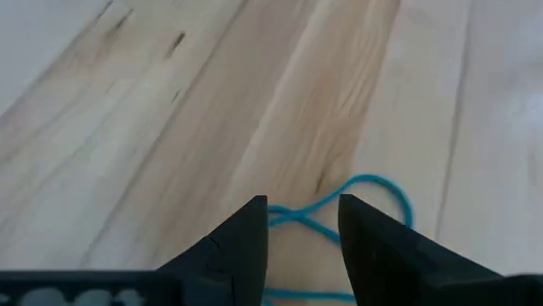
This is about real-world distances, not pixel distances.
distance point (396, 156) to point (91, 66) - 145 mm
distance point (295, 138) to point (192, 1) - 92 mm
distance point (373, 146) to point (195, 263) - 116 mm
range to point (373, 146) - 158 mm
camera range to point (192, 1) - 174 mm
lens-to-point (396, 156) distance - 158 mm
